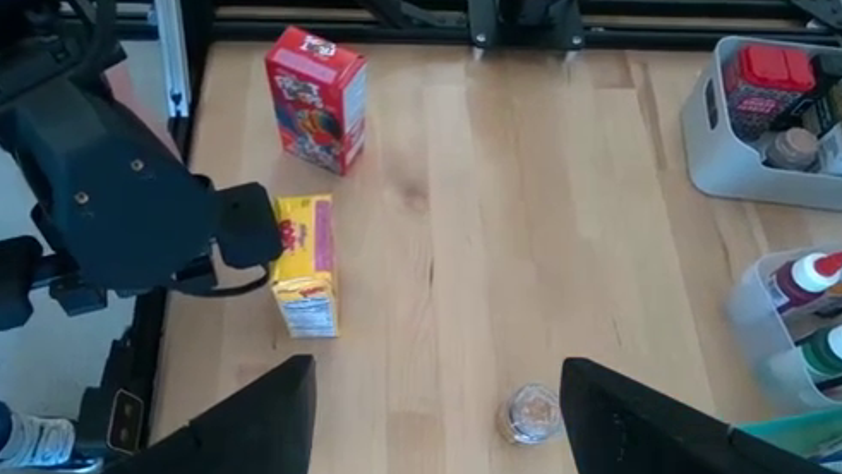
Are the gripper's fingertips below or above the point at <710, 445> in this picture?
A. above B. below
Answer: A.
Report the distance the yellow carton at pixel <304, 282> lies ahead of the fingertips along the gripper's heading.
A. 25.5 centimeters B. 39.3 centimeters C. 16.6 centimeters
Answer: A.
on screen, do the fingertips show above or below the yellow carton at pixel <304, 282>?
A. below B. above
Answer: A.
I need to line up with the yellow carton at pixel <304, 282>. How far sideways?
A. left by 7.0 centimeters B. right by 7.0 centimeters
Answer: A.
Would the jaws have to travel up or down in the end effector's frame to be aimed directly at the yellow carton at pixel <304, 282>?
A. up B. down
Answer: B.
